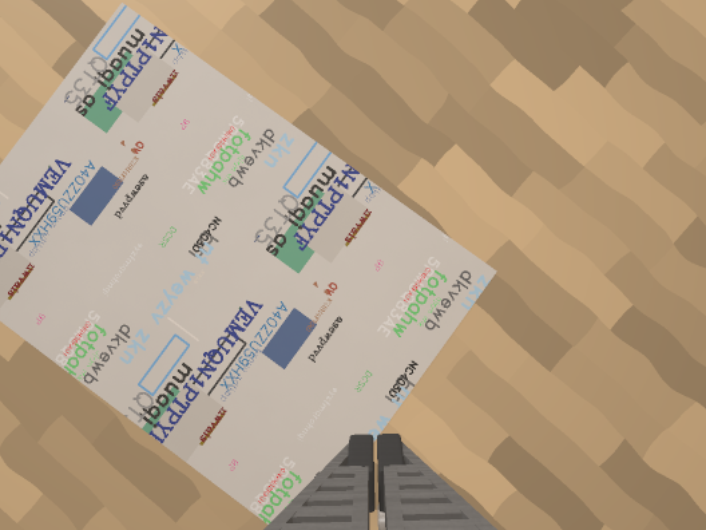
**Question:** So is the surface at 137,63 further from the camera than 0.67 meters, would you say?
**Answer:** No

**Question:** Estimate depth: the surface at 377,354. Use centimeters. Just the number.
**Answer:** 27.7

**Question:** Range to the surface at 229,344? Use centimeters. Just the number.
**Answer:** 28.2

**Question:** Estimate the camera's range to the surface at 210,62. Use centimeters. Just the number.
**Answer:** 29.4

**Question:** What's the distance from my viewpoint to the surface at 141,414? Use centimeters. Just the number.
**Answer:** 28.2

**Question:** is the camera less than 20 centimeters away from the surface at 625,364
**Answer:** No

